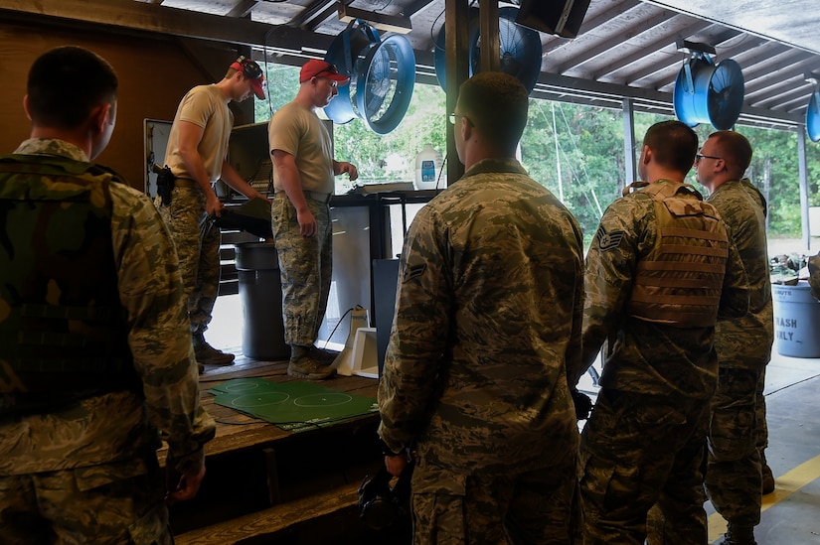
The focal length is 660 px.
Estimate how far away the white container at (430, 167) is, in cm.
566.8
